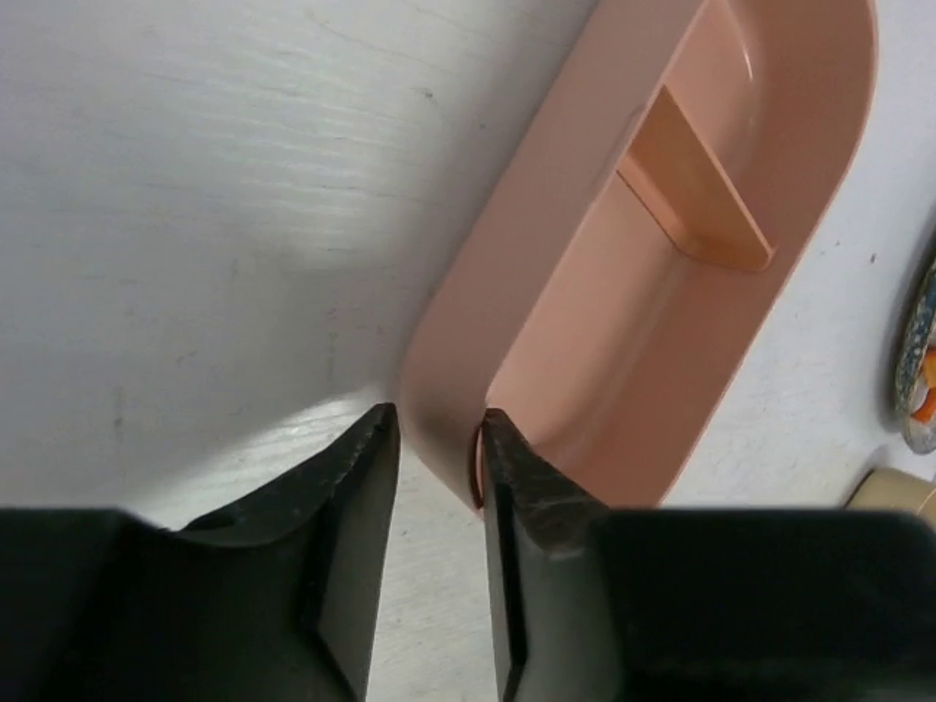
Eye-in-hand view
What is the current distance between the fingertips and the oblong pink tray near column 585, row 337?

From the fingertips, the distance to the oblong pink tray near column 585, row 337 comes to 75 millimetres.

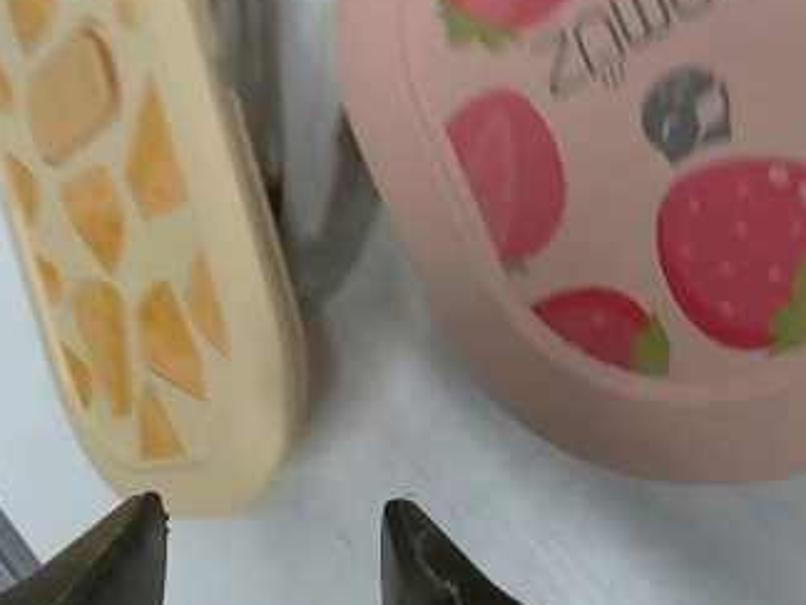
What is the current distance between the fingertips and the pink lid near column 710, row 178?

From the fingertips, the distance to the pink lid near column 710, row 178 comes to 78 millimetres.

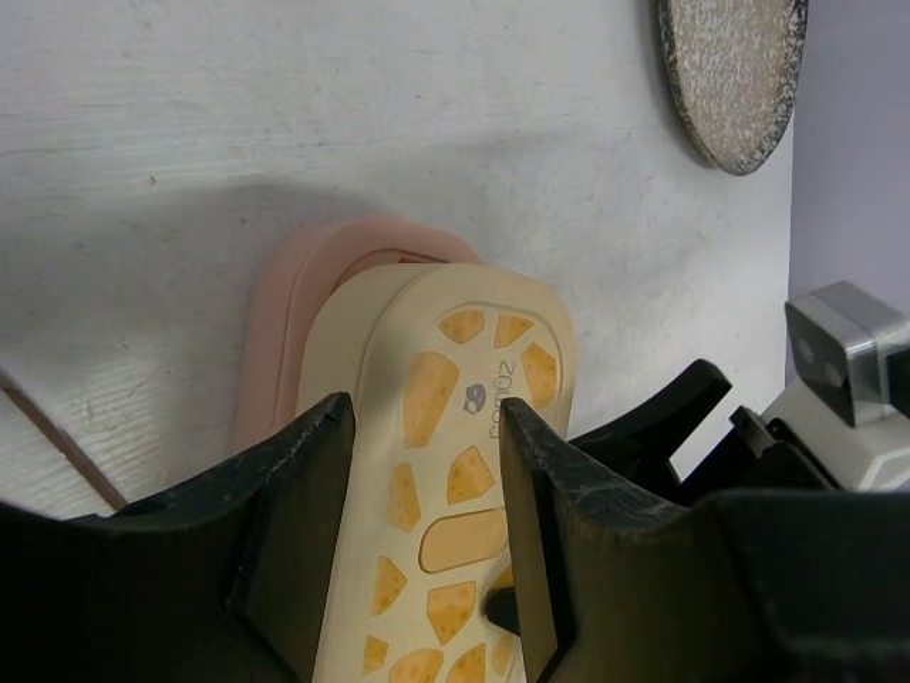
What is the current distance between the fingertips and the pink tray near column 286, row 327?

From the fingertips, the distance to the pink tray near column 286, row 327 comes to 75 millimetres.

